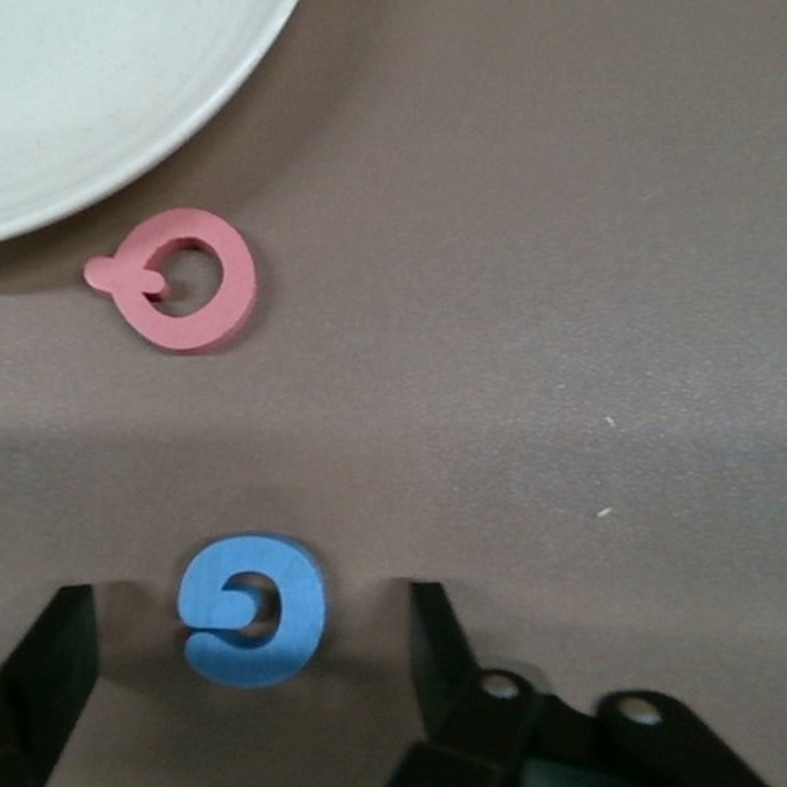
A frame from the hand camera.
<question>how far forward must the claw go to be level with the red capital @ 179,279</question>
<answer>Approx. 13 mm.</answer>
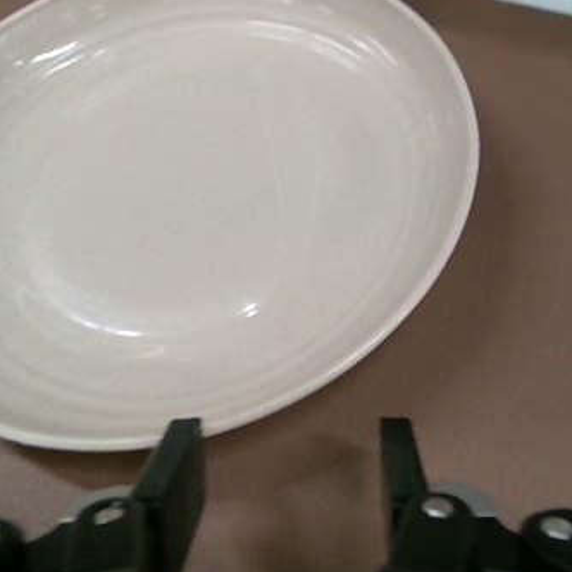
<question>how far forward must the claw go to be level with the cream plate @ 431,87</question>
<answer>Approx. 70 mm.</answer>
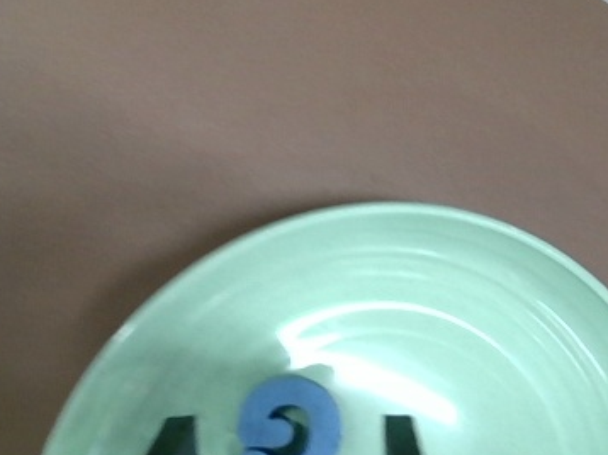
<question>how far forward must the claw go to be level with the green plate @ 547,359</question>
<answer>Approx. 39 mm.</answer>
